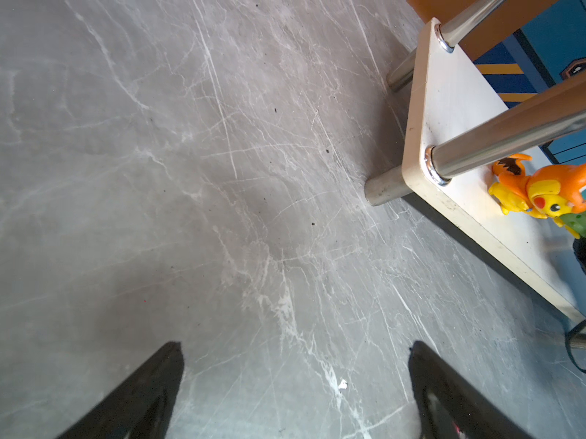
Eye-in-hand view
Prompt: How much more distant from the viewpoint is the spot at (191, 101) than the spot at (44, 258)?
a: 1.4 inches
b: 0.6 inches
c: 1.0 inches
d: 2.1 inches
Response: d

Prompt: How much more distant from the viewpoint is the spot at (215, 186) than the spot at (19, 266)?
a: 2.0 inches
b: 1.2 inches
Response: a

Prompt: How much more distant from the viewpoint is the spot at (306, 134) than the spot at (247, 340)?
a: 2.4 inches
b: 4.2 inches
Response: a

